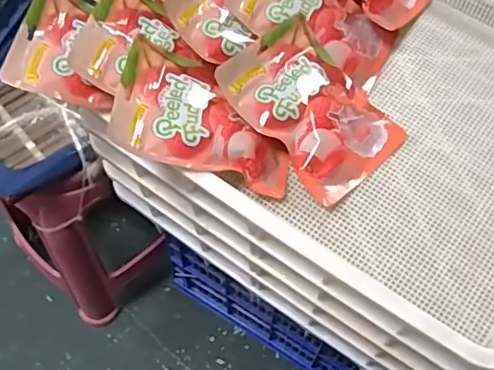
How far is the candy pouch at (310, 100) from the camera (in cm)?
66.5
